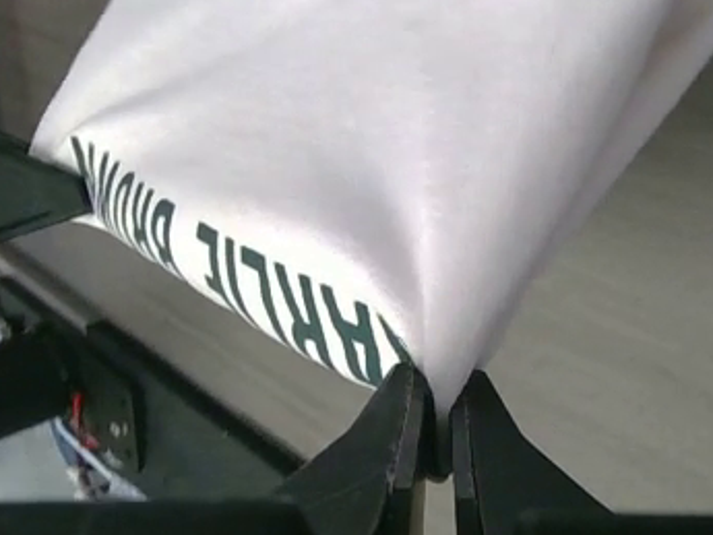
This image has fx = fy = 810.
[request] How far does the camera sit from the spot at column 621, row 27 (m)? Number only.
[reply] 0.15
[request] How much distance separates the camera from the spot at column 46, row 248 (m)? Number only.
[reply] 0.57
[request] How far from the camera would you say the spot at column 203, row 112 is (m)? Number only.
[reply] 0.24
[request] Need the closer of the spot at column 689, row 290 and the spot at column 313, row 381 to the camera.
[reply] spot at column 689, row 290
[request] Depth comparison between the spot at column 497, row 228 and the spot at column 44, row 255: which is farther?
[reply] spot at column 44, row 255
